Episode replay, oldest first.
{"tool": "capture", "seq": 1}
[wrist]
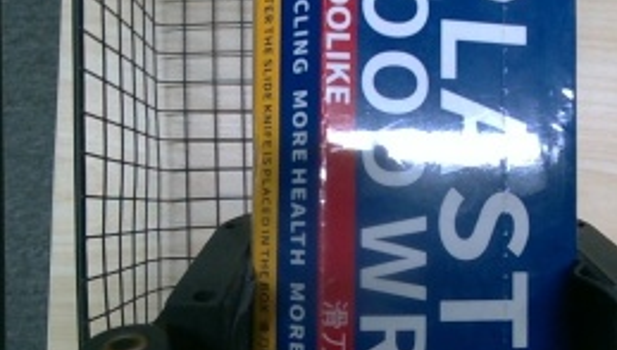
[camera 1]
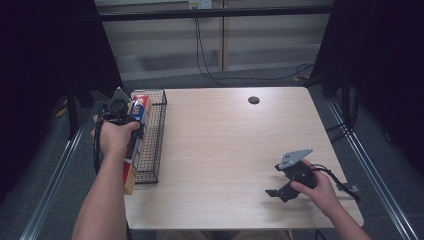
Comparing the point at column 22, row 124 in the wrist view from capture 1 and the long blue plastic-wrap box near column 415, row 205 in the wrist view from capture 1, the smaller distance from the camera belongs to the long blue plastic-wrap box near column 415, row 205 in the wrist view from capture 1.
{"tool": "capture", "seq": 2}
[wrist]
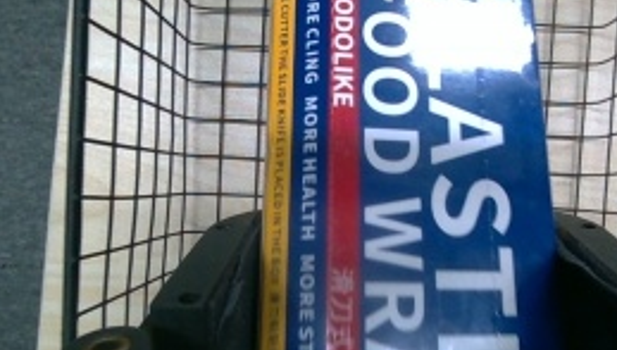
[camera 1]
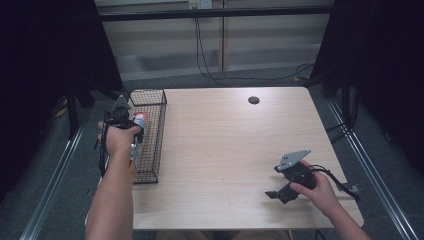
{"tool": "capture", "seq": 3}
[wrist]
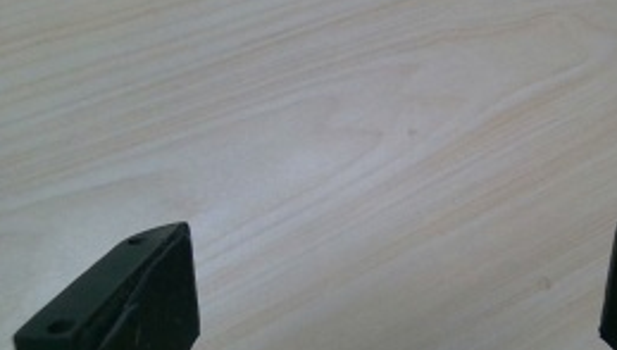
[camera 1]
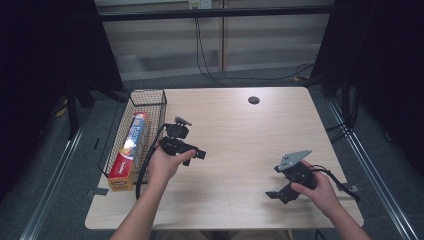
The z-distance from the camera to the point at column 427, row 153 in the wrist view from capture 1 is eight centimetres.
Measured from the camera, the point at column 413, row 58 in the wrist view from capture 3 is twenty-two centimetres away.
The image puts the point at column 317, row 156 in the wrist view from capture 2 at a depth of seven centimetres.
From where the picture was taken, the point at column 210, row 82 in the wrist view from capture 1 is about twenty-four centimetres away.
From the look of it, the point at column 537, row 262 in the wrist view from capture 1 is eight centimetres from the camera.
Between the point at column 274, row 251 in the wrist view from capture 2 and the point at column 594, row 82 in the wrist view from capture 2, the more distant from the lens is the point at column 594, row 82 in the wrist view from capture 2.
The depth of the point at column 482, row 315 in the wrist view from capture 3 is twenty centimetres.
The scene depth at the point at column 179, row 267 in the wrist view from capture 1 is twenty-three centimetres.
